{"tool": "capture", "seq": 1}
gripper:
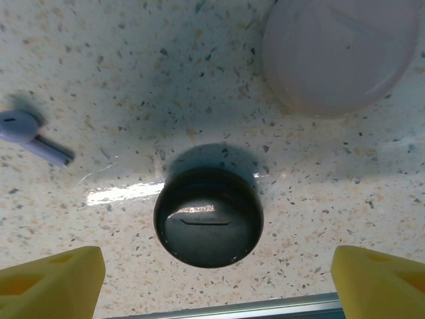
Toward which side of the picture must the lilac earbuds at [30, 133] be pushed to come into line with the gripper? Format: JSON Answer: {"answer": "right"}
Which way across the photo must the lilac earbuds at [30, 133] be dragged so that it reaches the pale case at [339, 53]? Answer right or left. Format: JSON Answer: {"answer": "right"}
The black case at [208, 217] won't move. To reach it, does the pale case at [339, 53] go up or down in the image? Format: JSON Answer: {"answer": "down"}
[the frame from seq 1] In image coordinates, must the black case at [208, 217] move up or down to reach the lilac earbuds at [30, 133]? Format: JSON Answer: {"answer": "up"}
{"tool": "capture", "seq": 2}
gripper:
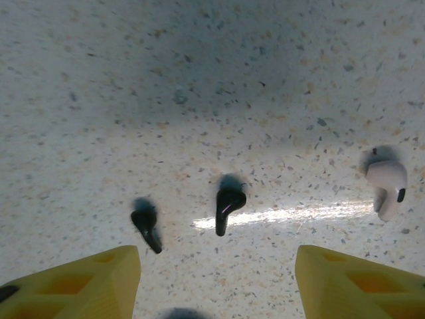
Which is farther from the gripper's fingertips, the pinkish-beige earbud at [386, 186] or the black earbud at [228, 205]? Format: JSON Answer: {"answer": "pinkish-beige earbud"}
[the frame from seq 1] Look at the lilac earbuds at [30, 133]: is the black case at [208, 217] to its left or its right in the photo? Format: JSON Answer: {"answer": "right"}
